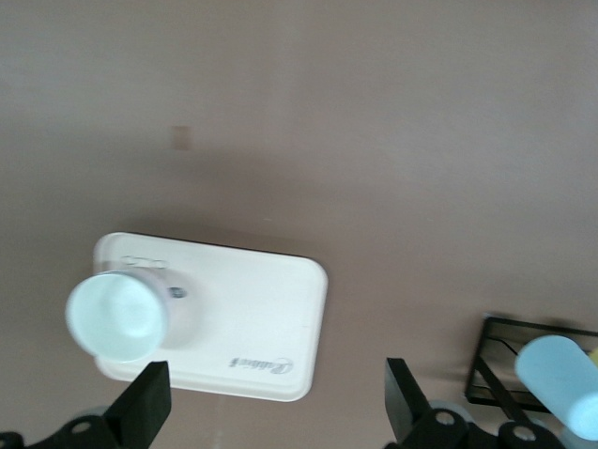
- What's the camera depth reading for the white bowl seen at column 116, row 314? In centimeters, please. Digits only.
= 49.2
- Could you estimate how far the spot at column 409, row 182 is from the camera? In centimeters, please. Digits only.
= 45.7
- Give me the depth of the spot at column 489, row 192. In centimeters, please. Digits only.
= 45.6
